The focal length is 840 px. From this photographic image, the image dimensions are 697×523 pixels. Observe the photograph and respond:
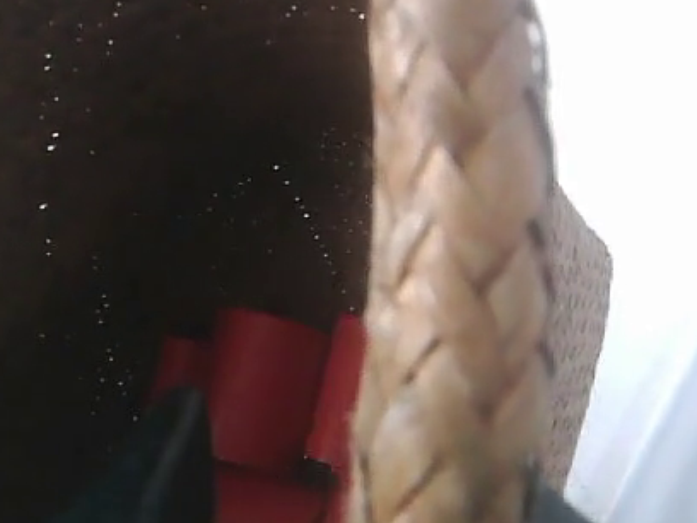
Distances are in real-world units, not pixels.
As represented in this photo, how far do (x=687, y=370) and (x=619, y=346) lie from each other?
1.20 inches

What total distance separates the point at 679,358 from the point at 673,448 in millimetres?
45

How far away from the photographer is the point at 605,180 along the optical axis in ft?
1.529

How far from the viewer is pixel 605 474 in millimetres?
369

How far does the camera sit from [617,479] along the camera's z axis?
0.367m

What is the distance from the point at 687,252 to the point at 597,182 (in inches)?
2.48

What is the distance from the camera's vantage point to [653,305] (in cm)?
41.4

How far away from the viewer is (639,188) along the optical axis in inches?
18.00

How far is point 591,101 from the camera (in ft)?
1.653

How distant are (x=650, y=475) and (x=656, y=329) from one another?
0.073 m

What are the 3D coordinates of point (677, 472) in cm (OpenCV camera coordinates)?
(13.6, 8.7, 36.4)

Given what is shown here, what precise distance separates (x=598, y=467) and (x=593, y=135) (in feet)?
0.655

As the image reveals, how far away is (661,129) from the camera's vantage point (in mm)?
480

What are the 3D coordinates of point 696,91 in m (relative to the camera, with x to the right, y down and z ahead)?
(0.197, -0.097, 0.492)

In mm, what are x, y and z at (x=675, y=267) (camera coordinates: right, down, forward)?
(159, 3, 424)

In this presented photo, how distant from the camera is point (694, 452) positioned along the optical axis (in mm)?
368

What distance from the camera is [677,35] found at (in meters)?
0.523
